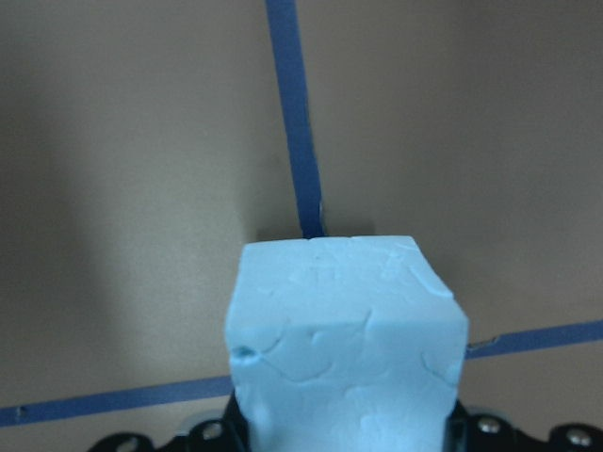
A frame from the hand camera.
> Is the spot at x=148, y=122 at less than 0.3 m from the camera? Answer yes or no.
yes
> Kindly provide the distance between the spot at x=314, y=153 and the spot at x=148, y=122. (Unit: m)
I'd say 0.061 m.
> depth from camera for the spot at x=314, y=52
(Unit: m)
About 0.153 m from the camera.
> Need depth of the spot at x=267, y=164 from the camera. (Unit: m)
Approximately 0.164 m.
